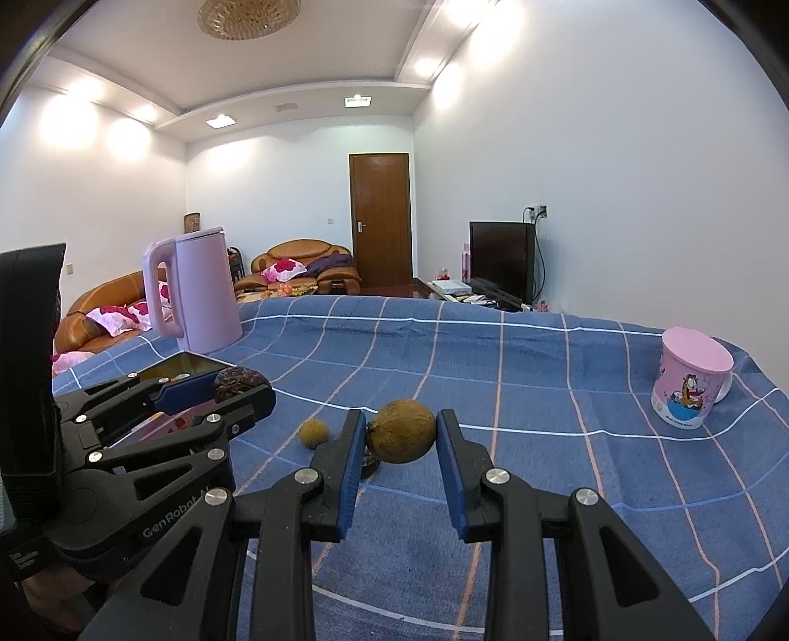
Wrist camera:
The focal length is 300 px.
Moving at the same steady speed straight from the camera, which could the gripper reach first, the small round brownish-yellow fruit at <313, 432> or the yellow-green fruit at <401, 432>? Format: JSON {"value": "the yellow-green fruit"}
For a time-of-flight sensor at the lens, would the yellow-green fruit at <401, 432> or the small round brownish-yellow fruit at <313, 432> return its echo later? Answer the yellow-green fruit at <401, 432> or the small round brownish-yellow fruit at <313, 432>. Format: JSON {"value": "the small round brownish-yellow fruit"}
